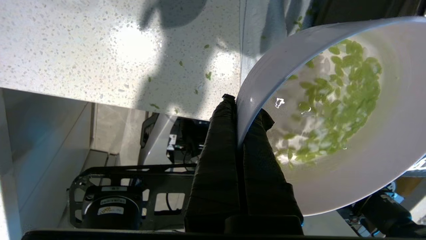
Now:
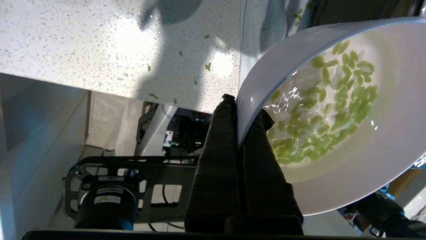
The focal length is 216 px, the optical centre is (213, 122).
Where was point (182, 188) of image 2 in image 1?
[185, 196]
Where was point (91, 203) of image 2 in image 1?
[94, 214]
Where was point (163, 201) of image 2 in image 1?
[167, 208]
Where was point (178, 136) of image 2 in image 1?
[182, 139]
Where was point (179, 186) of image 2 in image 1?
[182, 194]
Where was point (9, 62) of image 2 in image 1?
[12, 78]
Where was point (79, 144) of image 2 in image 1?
[84, 149]
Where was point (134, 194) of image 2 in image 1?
[137, 203]
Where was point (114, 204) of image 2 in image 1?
[117, 215]
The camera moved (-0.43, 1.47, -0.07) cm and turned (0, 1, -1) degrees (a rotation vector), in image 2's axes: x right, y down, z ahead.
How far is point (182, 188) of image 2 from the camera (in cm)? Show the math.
In image 1: (185, 196)
Lens distortion: small
With the camera's turn undone = (185, 196) rotated by (0, -1, 1) degrees = (180, 196)
Disparity in y = 196 - 188 = 8 px, too small to triangulate
Depth ≈ 45.3 cm
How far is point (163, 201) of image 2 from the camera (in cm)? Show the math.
In image 1: (167, 208)
Lens distortion: small
With the camera's turn undone = (167, 208) rotated by (0, -1, 1) degrees = (162, 207)
Disparity in y = 207 - 201 = 6 px, too small to triangulate
Depth ≈ 48.0 cm
